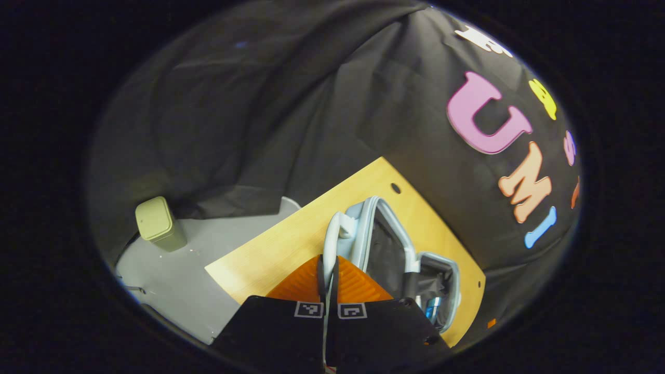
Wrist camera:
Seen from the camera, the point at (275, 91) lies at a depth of 465mm.
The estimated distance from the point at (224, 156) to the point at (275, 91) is 346mm.
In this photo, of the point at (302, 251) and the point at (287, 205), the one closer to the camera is the point at (302, 251).
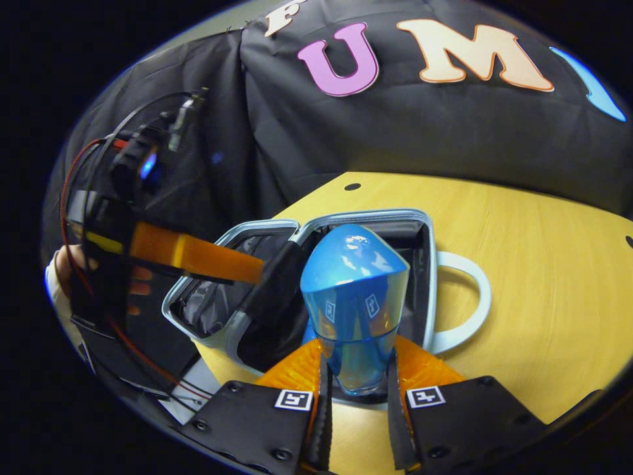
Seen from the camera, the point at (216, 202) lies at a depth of 1081mm.
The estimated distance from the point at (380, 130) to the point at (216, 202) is 932mm.
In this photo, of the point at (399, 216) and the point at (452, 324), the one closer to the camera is the point at (452, 324).
